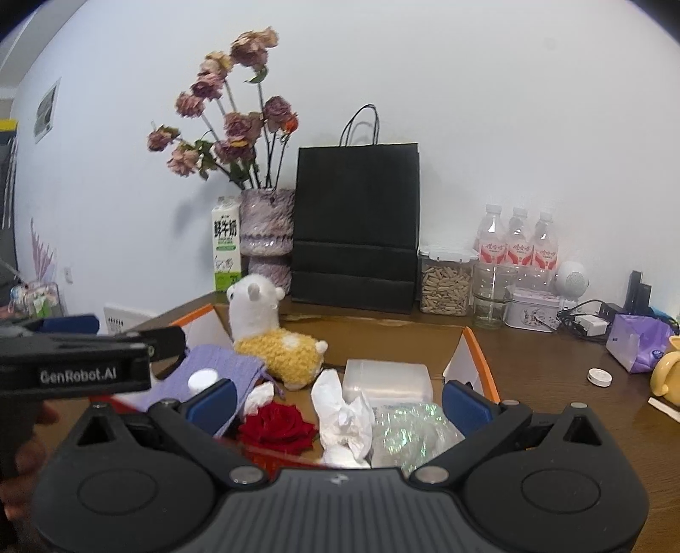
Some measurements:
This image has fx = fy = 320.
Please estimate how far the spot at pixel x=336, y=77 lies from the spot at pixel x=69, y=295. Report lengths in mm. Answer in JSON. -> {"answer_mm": 1634}
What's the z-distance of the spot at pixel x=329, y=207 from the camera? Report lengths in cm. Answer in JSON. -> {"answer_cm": 60.9}
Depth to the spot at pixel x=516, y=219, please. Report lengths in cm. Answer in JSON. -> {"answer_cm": 58.3}
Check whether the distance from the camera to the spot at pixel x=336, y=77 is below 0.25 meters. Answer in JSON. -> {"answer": false}
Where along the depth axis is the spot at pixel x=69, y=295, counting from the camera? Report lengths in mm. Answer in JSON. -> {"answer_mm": 1223}
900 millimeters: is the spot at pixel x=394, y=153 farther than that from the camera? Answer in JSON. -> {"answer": false}
